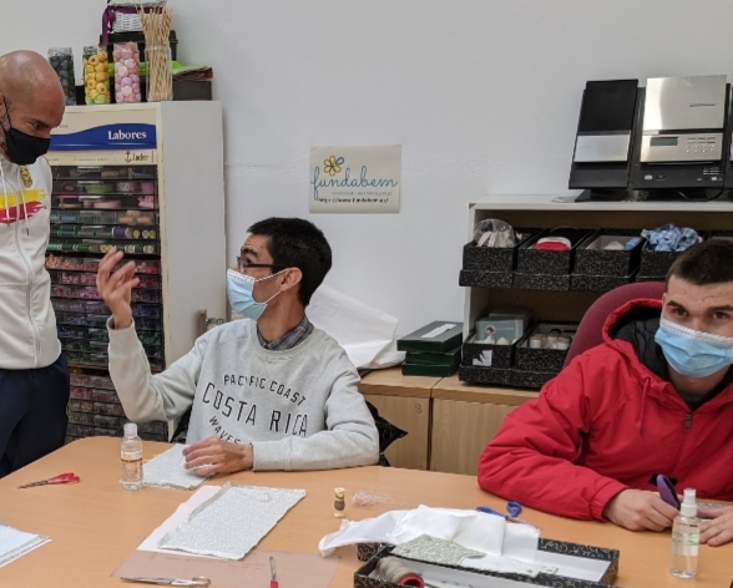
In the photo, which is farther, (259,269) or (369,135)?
(369,135)

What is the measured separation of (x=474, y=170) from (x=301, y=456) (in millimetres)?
1643

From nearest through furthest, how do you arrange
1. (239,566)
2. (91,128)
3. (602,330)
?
(239,566) → (602,330) → (91,128)

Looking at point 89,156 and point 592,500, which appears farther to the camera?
point 89,156

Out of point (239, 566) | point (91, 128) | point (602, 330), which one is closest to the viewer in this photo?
point (239, 566)

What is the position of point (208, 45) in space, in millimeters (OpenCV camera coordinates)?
(-650, -1023, 3449)

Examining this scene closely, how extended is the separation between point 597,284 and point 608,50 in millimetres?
886

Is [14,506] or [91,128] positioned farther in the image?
[91,128]

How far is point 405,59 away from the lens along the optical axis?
324cm

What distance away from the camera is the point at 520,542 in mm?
1472

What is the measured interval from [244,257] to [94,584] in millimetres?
1047

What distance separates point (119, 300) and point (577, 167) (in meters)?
1.60

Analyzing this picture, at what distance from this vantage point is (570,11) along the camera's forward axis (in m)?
3.03

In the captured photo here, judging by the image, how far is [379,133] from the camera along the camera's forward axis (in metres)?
3.31

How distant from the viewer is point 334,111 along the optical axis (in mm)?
3351

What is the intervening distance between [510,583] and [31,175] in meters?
1.81

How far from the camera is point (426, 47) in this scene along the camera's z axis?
321 cm

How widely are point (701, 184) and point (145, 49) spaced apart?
2.05 m

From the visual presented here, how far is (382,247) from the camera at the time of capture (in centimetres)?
336

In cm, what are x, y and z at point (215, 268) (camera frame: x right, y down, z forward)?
(-63, -11, 344)

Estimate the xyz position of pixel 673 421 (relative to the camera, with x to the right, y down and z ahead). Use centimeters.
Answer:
(67, 28, 184)

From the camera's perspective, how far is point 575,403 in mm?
1876

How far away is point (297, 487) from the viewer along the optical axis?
71.7 inches
